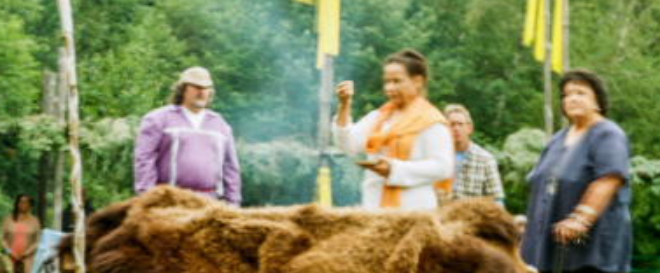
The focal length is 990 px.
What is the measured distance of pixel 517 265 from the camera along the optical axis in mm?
3735

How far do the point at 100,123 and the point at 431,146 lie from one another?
9.30 meters

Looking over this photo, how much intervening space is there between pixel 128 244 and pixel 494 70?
24.5m

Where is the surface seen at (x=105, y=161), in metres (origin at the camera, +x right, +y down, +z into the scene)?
(-2.75, 0.31, 12.46)

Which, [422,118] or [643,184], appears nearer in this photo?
[422,118]

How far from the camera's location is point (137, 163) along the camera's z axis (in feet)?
17.5

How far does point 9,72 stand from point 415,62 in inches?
609

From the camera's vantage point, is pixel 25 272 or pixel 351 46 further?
pixel 351 46

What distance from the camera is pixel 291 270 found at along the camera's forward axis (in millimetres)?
3314

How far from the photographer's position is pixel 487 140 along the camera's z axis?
24.7m

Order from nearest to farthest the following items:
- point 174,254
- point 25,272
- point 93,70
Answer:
point 174,254 < point 25,272 < point 93,70

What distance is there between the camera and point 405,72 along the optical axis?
411cm

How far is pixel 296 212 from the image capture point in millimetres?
3591

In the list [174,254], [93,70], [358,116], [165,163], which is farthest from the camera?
[358,116]

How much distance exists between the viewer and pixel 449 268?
3362 millimetres

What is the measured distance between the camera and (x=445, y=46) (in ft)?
90.1

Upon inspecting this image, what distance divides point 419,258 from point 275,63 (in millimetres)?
20066

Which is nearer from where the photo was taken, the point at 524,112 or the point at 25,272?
the point at 25,272

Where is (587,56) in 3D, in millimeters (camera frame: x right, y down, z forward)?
(6699, -2078, 25406)

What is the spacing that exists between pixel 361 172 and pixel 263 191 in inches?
57.1

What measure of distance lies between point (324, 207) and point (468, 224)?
54 cm

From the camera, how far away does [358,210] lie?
11.7 feet

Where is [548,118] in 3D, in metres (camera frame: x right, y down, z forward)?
(3.65, -0.31, 16.34)
